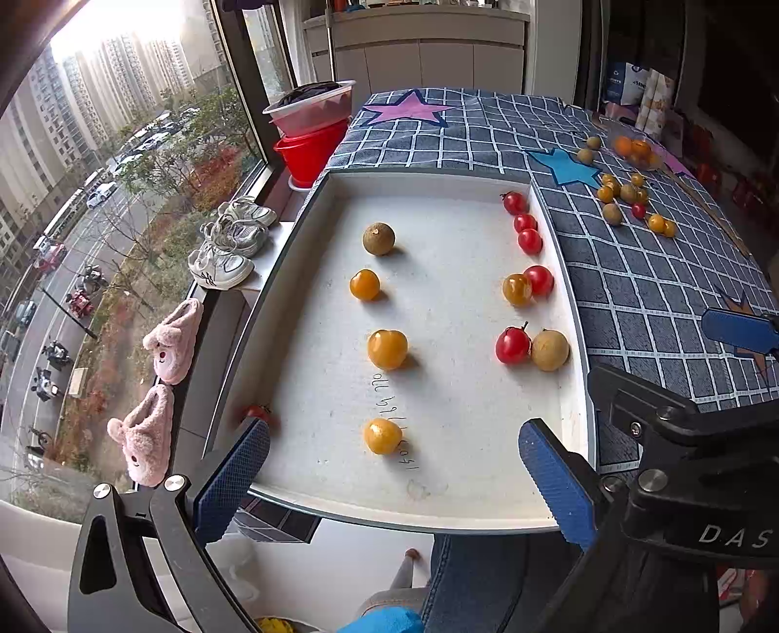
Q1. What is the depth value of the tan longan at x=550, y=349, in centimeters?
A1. The distance between the lens and the tan longan at x=550, y=349 is 16.3cm.

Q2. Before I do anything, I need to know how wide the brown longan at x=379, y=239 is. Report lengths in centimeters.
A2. To grasp the brown longan at x=379, y=239, the gripper must open about 2.7cm.

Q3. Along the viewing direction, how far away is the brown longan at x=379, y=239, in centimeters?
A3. The range from the camera to the brown longan at x=379, y=239 is 22.7cm.

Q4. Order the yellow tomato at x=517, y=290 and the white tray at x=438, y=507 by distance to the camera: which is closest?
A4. In the comparison between the yellow tomato at x=517, y=290 and the white tray at x=438, y=507, the closer to the camera is the white tray.

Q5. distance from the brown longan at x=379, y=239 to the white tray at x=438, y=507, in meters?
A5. The brown longan at x=379, y=239 and the white tray at x=438, y=507 sit about 0.191m from each other.

